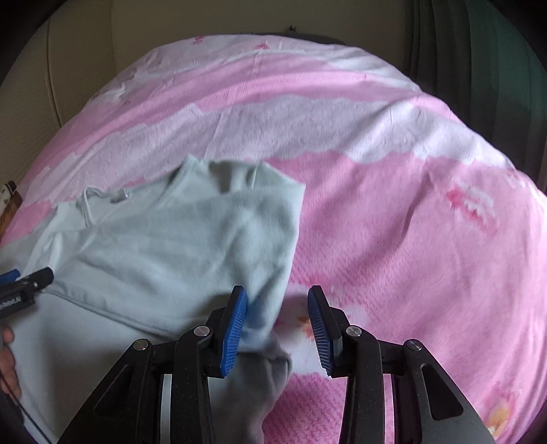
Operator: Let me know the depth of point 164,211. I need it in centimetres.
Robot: It's about 15.8cm away.
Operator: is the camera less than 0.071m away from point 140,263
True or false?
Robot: false
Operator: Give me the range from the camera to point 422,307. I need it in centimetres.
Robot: It's about 10.0cm away.
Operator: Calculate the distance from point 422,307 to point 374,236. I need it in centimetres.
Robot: 6.1cm or so.
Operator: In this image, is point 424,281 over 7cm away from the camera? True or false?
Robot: true
